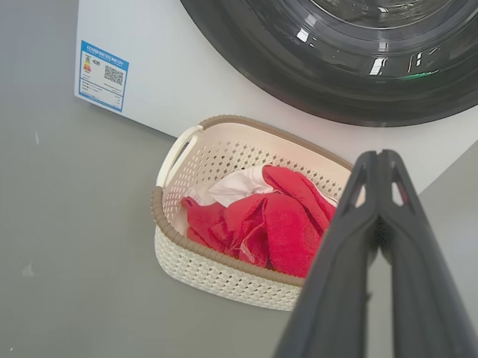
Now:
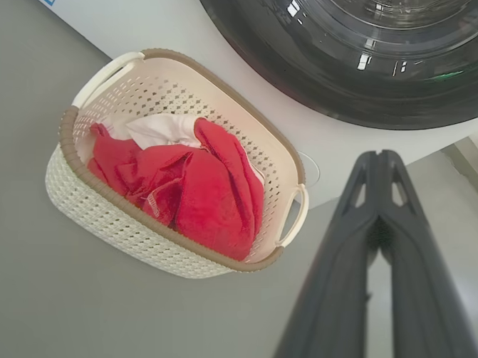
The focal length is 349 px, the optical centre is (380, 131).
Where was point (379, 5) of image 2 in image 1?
[385, 8]
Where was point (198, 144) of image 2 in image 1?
[271, 189]
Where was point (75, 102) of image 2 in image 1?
[158, 182]
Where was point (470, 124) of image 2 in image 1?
out of view
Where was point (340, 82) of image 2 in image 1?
[373, 92]
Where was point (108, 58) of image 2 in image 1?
[178, 138]
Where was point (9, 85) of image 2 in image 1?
[108, 187]
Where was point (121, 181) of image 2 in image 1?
[217, 239]
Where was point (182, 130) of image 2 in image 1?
[254, 181]
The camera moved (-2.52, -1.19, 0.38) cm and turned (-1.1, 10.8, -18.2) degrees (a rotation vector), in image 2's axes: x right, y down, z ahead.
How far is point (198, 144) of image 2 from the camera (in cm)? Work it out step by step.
In image 1: (271, 189)
Lens distortion: small
Corrected for the turn = (271, 189) rotated by (1.1, -10.8, 18.2) degrees = (182, 136)
Parallax in x = 182 - 198 = -16 px
Pixels from centre = 182 - 380 = -198 px
Depth = (focal length × move right - pixels from centre × move ahead) / parallax = (349 × (-2.52) - (-198) × 0.38) / (-16) = (-879.48 - (-75.24)) / (-16) = -804.24 / (-16) = 50.3 cm
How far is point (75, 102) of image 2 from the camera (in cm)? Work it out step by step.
In image 1: (158, 182)
Lens distortion: too large to triangulate
Estimated depth ≈ 34.1 cm
